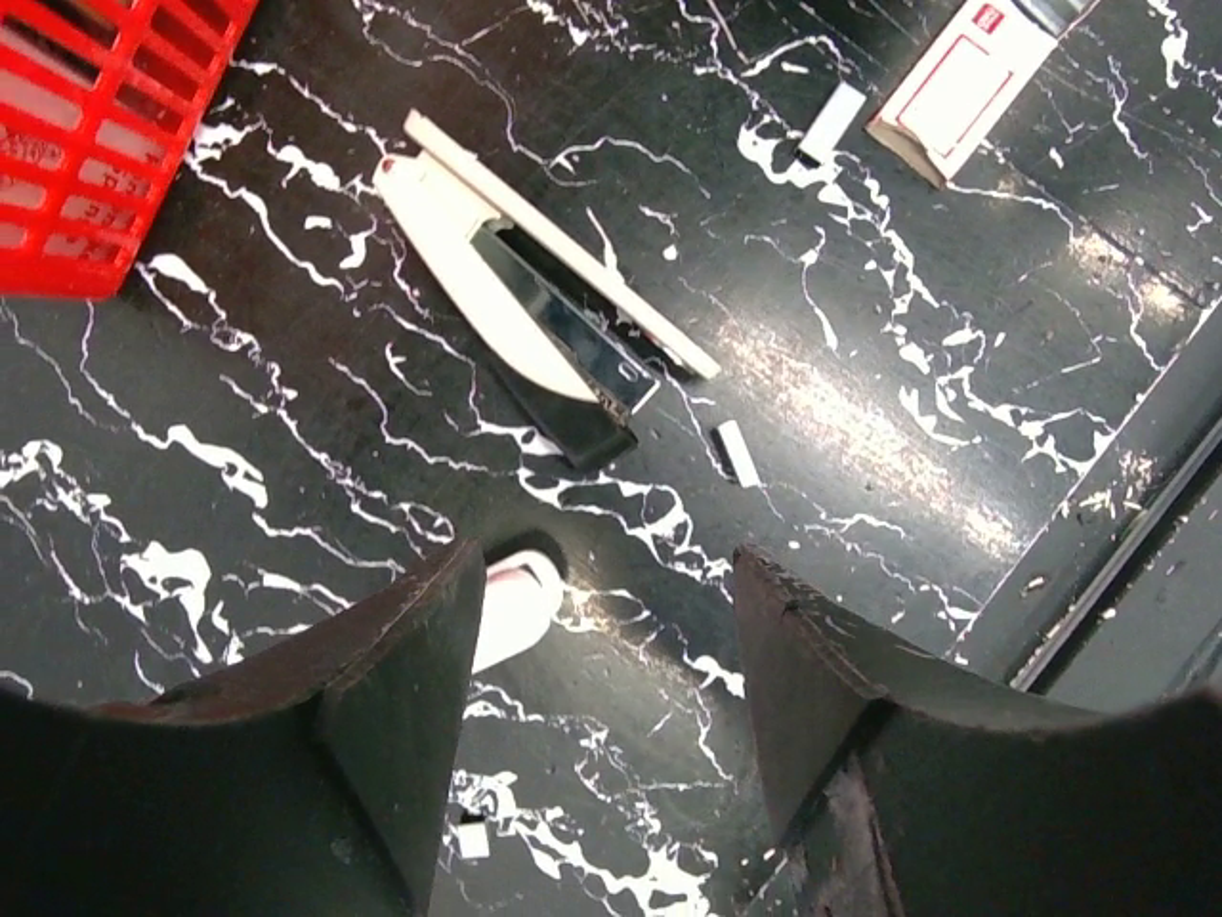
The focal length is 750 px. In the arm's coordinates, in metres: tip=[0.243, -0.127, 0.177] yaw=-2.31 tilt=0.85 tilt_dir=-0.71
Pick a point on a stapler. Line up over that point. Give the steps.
Stapler: pixel (579, 383)
Where the gripper would land: (620, 505)
Gap right in the picture ~ -0.016 m
Gap up in the picture ~ 0.049 m
Picture right, in the arm's axes = (cos(yaw), sin(yaw)) = (cos(-2.31), sin(-2.31)) = (-0.674, -0.739)
Picture up, in the arm's axes = (-sin(yaw), cos(yaw)) = (0.739, -0.674)
Move = gap right * picture right + gap up * picture up = -0.016 * (-0.674, -0.739) + 0.049 * (0.739, -0.674) = (0.047, -0.021) m
Target = tip + move = (0.243, -0.127) + (0.047, -0.021) = (0.290, -0.148) m
Length of the move = sqrt(0.047**2 + (-0.021)**2) = 0.051 m
Lined up already (within 0.02 m)? 0.051 >= 0.02, so no
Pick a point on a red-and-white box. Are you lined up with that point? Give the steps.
Red-and-white box: pixel (978, 65)
Where the gripper would land: (620, 505)
Gap right in the picture ~ 0.141 m
Gap up in the picture ~ 0.177 m
Picture right, in the arm's axes = (cos(yaw), sin(yaw)) = (cos(-2.31), sin(-2.31)) = (-0.674, -0.739)
Picture up, in the arm's axes = (-sin(yaw), cos(yaw)) = (0.739, -0.674)
Move = gap right * picture right + gap up * picture up = 0.141 * (-0.674, -0.739) + 0.177 * (0.739, -0.674) = (0.036, -0.223) m
Target = tip + move = (0.243, -0.127) + (0.036, -0.223) = (0.279, -0.350) m
Length of the move = sqrt(0.036**2 + (-0.223)**2) = 0.226 m
Lined up (within 0.02 m)? 0.226 >= 0.02, so no
